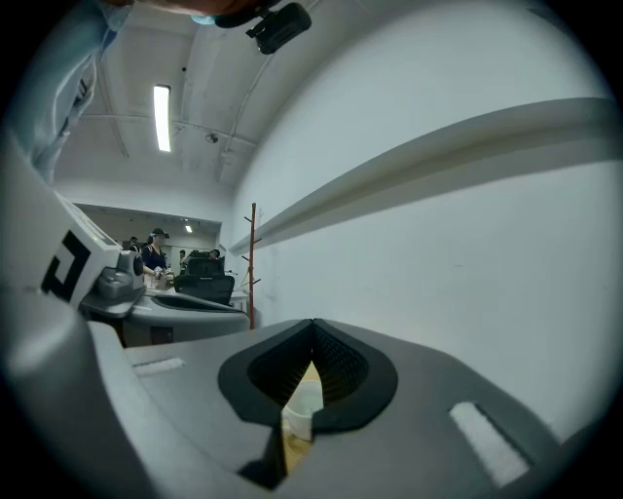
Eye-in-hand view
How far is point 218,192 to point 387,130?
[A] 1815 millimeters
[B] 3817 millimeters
B
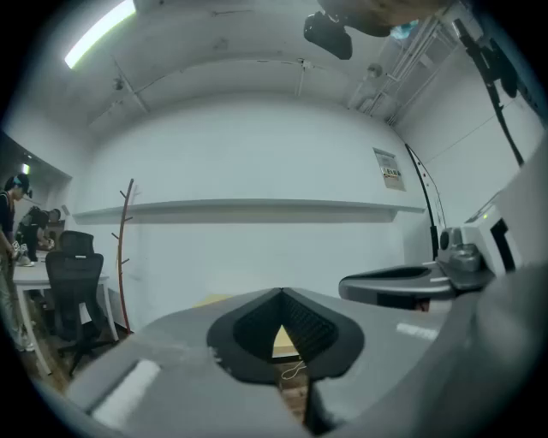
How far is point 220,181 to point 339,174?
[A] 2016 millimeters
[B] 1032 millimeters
B
